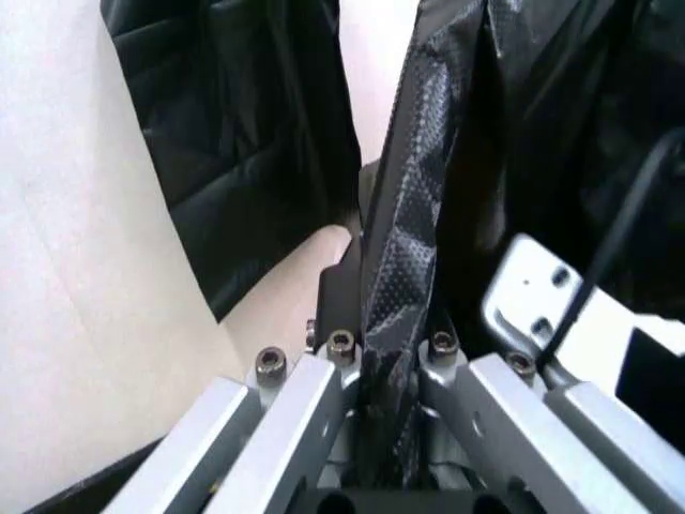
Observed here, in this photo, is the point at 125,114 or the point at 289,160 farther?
the point at 289,160

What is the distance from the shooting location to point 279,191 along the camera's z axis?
455 mm

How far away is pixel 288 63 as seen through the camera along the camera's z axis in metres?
0.410

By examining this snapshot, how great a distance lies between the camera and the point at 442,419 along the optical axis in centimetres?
9.1

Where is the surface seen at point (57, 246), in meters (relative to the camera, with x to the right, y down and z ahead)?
(-0.309, -0.009, 0.372)

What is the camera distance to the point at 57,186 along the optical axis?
355 millimetres

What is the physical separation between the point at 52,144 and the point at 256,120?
0.667ft

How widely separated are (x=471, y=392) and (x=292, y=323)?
1.610 ft

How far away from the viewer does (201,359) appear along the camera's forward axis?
20.12 inches

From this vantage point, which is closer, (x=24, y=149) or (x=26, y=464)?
(x=24, y=149)

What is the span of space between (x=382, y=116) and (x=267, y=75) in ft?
0.515

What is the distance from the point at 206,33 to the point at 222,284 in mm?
205

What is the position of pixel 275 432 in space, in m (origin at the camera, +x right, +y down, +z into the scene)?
(-0.013, 0.026, 0.068)

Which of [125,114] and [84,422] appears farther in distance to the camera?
[84,422]

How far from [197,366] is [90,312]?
15.2 centimetres

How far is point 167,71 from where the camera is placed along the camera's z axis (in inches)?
13.08

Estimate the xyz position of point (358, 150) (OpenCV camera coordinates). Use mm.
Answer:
(19, -89, 387)

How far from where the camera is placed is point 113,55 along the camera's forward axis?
13.32 inches

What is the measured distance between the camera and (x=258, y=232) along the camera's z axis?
44.1cm

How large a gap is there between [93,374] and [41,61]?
28.0cm

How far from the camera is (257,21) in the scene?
37.7 centimetres
